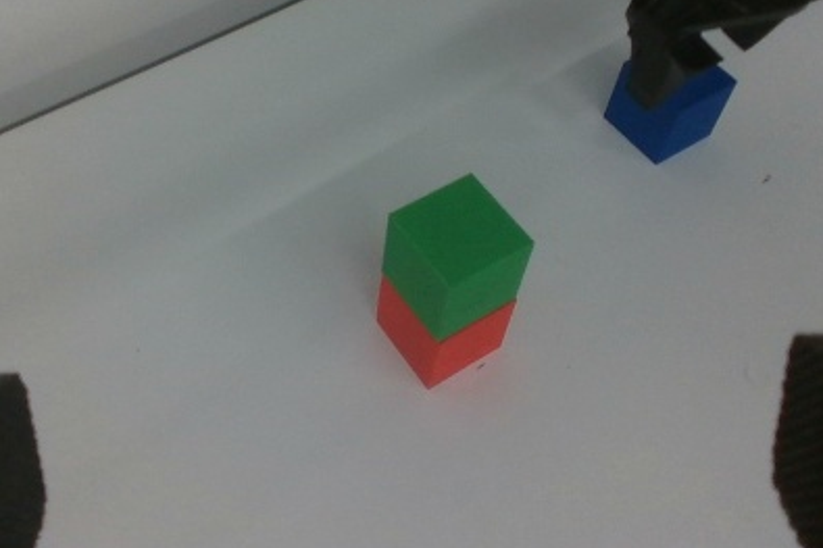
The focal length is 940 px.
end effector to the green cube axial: 29 centimetres
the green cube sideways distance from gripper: 4 centimetres right
